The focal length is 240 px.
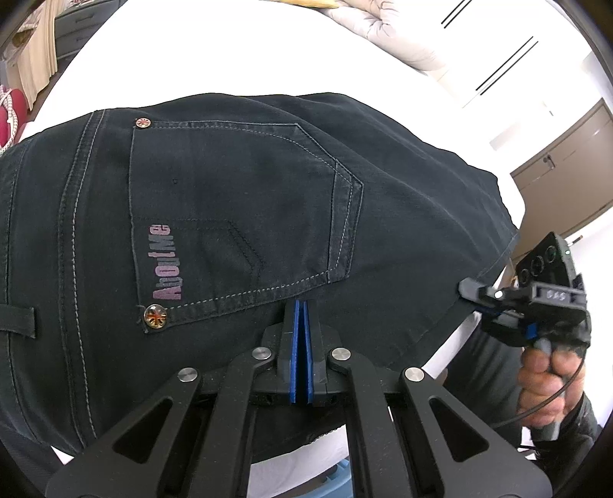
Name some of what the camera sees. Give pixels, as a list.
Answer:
- grey quilt (387, 27)
- white bed (215, 57)

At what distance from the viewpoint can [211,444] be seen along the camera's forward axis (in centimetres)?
3.9
